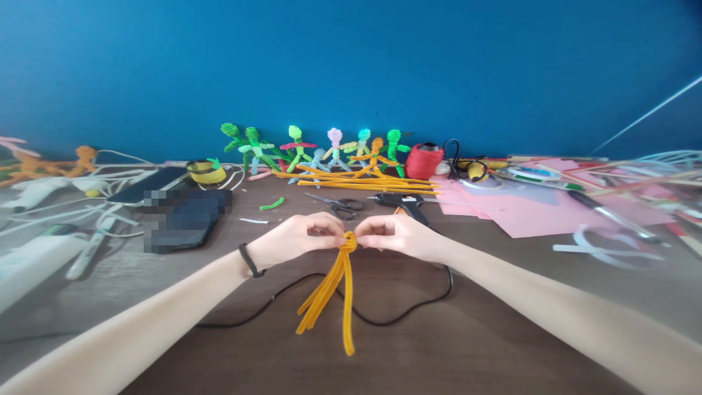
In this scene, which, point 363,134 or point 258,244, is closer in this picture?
point 258,244

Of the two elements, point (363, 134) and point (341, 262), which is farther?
point (363, 134)

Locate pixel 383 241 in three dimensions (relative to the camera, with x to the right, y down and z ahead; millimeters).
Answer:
(44, 65, 201)

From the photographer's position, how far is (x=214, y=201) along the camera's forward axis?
12.57 inches

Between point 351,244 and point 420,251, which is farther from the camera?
point 351,244

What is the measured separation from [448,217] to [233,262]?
331 millimetres

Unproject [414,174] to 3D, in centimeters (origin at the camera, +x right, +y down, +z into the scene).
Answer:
(15.8, -7.5, 39.5)

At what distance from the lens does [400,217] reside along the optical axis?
8.36 inches

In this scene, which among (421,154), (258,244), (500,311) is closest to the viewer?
(258,244)

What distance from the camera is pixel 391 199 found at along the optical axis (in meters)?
0.326

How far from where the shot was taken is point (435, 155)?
0.354 m

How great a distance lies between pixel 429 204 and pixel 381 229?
160mm

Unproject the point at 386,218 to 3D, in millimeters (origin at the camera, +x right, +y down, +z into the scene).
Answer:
(52, 32, 216)

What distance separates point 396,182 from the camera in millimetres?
385

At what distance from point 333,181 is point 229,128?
25.5 centimetres

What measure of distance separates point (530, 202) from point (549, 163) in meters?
0.199

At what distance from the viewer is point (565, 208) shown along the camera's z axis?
320 millimetres

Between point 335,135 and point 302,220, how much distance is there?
26.9 centimetres

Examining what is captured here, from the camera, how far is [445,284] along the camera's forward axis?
8.73 inches

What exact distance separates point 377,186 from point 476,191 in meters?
0.207

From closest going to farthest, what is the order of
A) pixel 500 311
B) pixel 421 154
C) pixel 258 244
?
pixel 258 244 → pixel 500 311 → pixel 421 154

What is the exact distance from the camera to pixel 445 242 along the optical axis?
0.196m

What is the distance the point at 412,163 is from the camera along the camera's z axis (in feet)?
1.263
